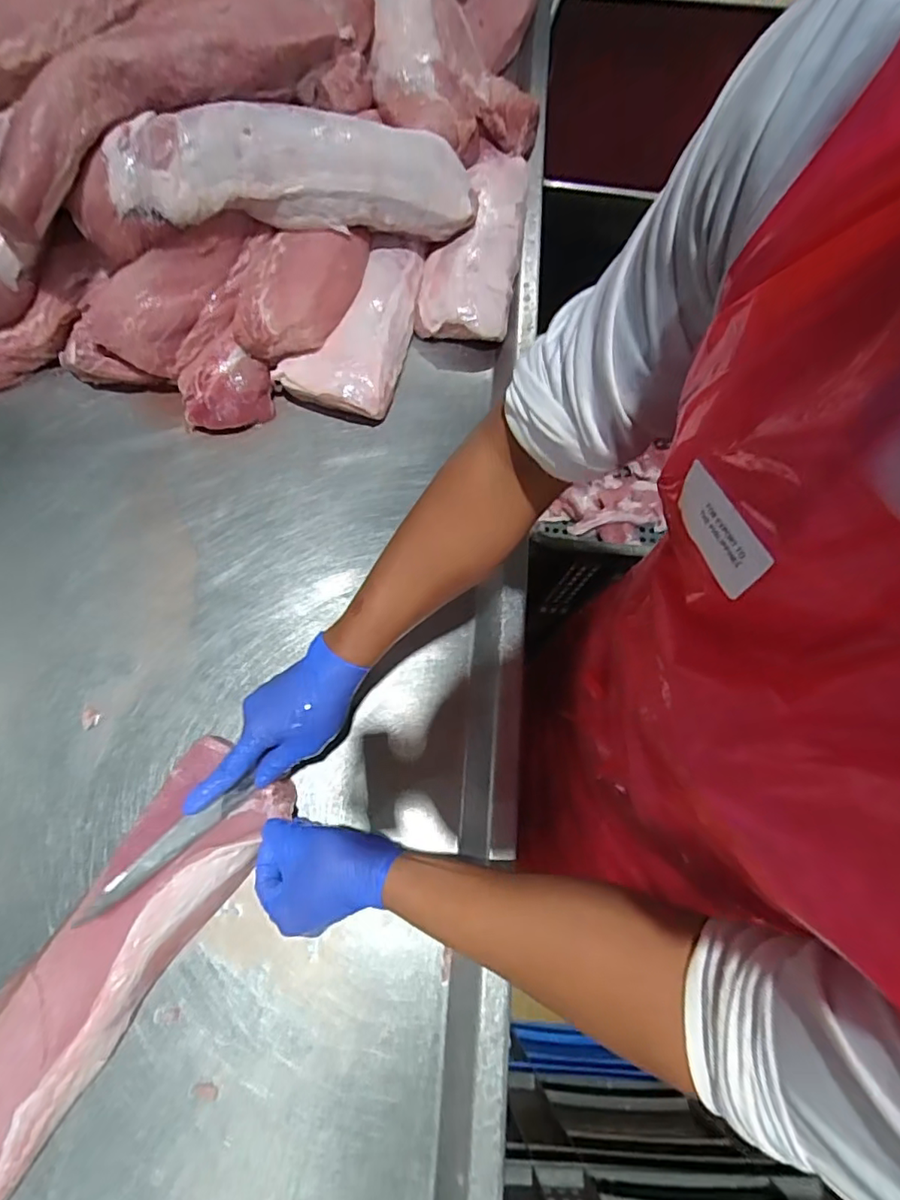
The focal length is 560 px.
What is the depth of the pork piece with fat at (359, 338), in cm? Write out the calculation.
Edges: (383, 246), (332, 411)
Physical size ≈ 21.8 cm
Size in the image = √((383 − 332)² + (411 − 246)²) = 173 px
Distance = focal length × physical size / size in the image = 560 × 21.8 / 173 = 70.6 cm
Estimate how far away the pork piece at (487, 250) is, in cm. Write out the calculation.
Edges: (491, 149), (457, 339)
Physical size ≈ 25.9 cm
Size in the image = √((491 − 457)² + (339 − 149)²) = 193 px
Distance = focal length × physical size / size in the image = 560 × 25.9 / 193 = 75.2 cm
